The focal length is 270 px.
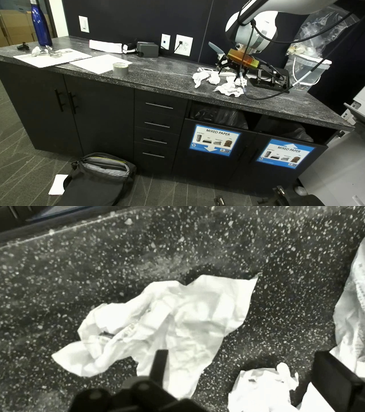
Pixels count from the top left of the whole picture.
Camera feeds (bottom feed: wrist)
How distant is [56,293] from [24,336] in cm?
5.2

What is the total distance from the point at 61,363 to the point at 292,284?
8.36 inches

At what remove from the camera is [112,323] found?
210mm

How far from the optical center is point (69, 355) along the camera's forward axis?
0.21 meters

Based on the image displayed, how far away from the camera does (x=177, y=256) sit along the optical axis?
0.22 metres

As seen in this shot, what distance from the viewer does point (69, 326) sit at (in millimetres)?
236

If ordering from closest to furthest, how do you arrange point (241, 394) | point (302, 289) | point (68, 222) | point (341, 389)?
point (341, 389) < point (68, 222) < point (302, 289) < point (241, 394)

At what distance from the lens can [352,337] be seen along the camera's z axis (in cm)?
26.2

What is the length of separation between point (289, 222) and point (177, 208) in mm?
93

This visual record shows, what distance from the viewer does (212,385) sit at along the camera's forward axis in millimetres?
299

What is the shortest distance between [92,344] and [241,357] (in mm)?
158

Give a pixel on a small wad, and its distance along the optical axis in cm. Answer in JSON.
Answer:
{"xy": [263, 393], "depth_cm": 27.7}

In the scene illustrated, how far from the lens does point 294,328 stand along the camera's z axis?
0.28 m

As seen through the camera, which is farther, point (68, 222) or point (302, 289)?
point (302, 289)

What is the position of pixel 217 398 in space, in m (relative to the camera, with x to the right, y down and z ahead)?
(0.041, 0.106, 0.311)

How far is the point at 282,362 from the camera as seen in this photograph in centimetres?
29.9

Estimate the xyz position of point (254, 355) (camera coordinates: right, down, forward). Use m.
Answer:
(0.078, 0.051, 0.287)

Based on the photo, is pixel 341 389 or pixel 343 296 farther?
pixel 343 296
